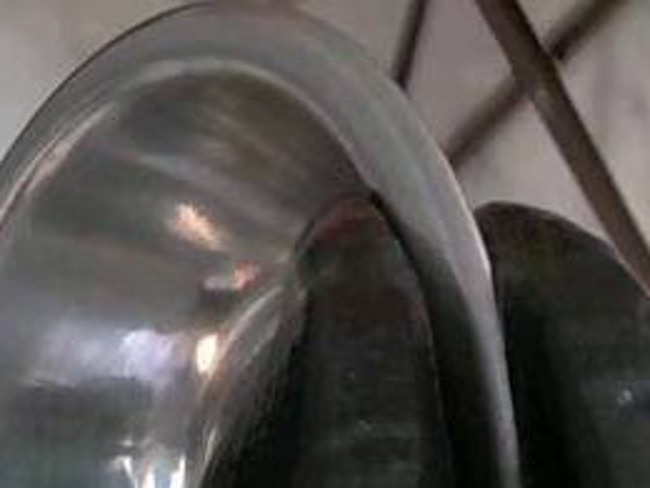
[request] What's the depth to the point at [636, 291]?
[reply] It's 3.0 in away.
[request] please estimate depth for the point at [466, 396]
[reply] Somewhere near 2.9 in.
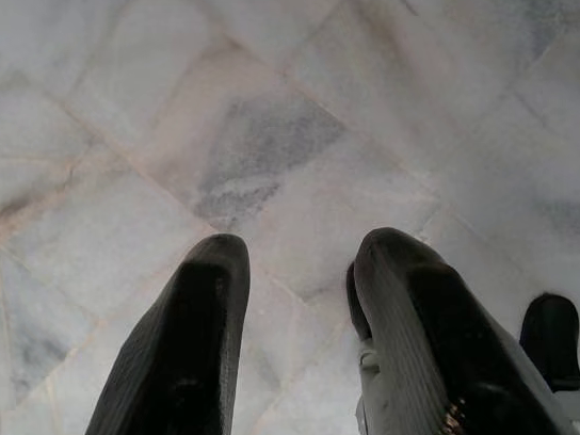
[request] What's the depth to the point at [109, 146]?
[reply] It's 27.2 in away.
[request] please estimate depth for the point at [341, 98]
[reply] Somewhere near 26.6 in.
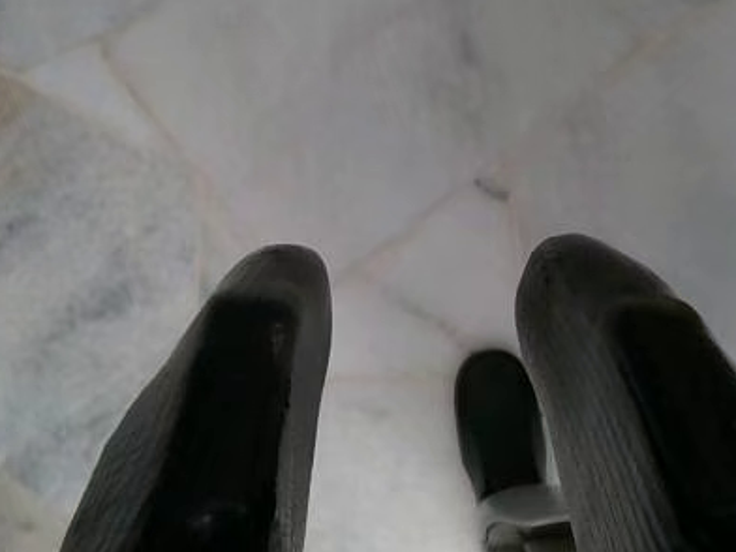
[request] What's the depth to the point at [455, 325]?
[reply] It's 26.6 in away.
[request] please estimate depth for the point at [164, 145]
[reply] Somewhere near 27.6 in.
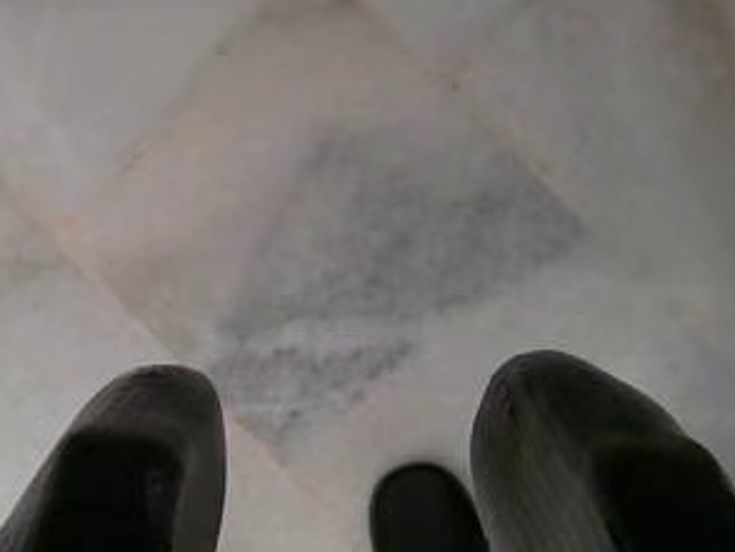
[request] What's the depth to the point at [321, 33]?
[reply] It's 26.9 in away.
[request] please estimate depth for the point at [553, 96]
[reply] Somewhere near 26.7 in.
